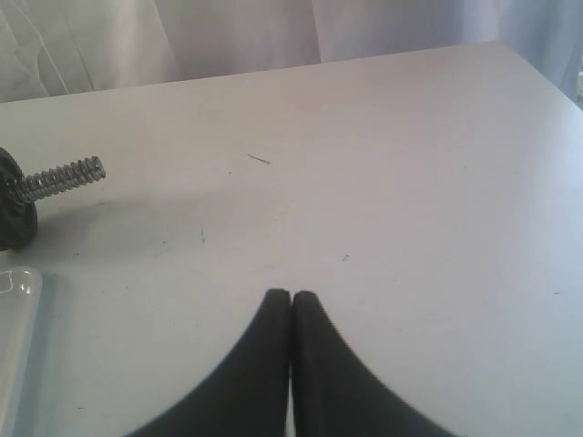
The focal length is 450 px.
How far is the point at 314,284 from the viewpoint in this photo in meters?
0.316

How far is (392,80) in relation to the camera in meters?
0.550

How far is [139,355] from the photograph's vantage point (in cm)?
29.9

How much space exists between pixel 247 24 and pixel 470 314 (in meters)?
0.530

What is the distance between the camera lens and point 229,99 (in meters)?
0.593

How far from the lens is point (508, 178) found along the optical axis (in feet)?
1.204

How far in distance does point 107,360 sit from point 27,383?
0.052 meters

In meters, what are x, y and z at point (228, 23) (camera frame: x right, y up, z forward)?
(-0.091, 0.256, 0.659)

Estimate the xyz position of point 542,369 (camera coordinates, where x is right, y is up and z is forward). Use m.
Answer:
(0.133, -0.090, 0.240)

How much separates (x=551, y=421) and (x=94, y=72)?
2.430ft

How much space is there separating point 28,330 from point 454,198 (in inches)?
13.22

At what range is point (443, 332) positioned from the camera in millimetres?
268

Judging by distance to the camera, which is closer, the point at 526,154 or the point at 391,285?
the point at 391,285

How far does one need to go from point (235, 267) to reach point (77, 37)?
53.8cm

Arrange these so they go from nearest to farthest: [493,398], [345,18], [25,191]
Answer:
[493,398], [25,191], [345,18]

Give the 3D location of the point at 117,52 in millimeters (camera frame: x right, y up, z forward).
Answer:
(-269, 227, 702)

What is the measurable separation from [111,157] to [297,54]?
313mm

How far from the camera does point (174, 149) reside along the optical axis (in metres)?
0.511

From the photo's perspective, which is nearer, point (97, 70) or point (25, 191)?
point (25, 191)

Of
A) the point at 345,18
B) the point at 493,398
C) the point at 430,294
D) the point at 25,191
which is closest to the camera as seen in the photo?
the point at 493,398

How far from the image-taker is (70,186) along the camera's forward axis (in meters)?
0.394

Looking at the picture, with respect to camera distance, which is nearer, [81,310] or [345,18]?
[81,310]

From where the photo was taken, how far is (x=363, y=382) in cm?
7.3
